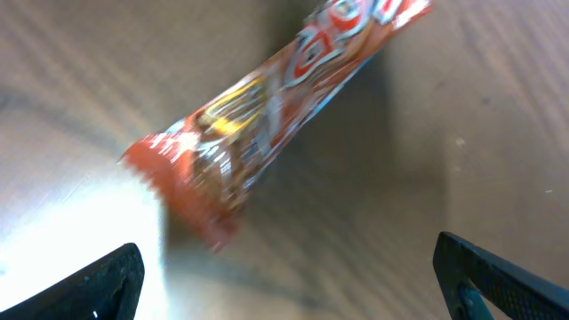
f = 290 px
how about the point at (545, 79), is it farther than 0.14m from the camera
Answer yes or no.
yes

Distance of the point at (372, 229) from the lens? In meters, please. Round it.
0.17m

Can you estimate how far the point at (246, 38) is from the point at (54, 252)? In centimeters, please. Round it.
14cm

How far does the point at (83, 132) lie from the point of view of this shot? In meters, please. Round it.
0.13m

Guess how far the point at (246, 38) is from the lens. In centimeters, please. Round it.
15cm

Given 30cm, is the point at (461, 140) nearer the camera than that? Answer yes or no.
yes

